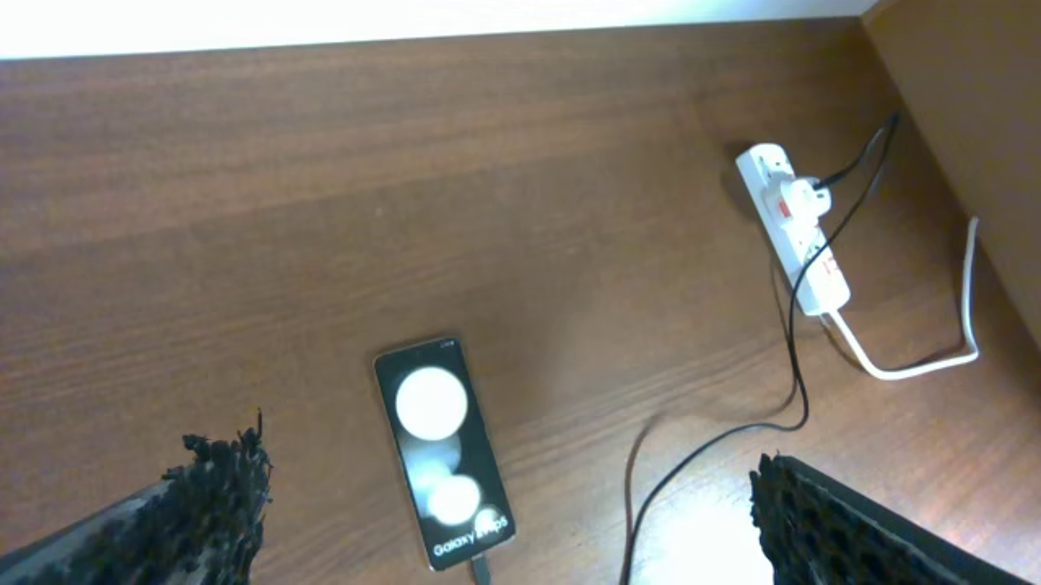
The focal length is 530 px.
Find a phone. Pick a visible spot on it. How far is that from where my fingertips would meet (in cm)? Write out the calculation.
Where the fingertips would meet: pixel (516, 480), depth ≈ 9.5 cm
Phone: pixel (464, 517), depth ≈ 39.8 cm
Forward = object depth - fingertip depth = 39.8 - 9.5 = 30.3 cm
Right of the fingertips ≈ -4.2 cm
Down from the fingertips ≈ 13.5 cm
Distance = sqrt(forward^2 + right^2 + down^2) = sqrt(30.3^2 + (-4.2)^2 + 13.5^2) = 33.4 cm
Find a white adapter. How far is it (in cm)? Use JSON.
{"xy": [789, 202], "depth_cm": 56.8}
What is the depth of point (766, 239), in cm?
61.4
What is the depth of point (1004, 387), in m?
0.71
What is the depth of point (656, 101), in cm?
61.2
